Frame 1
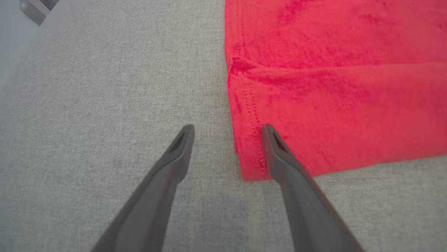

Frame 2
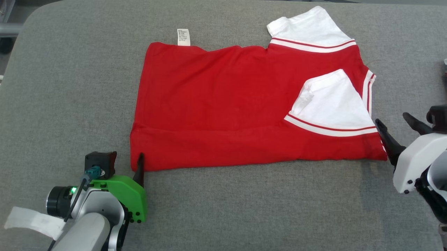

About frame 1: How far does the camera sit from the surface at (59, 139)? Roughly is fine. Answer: About 14 cm.
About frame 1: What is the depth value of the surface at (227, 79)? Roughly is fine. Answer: About 13 cm.
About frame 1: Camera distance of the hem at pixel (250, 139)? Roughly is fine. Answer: About 12 cm.
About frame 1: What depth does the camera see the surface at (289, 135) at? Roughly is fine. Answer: About 12 cm.
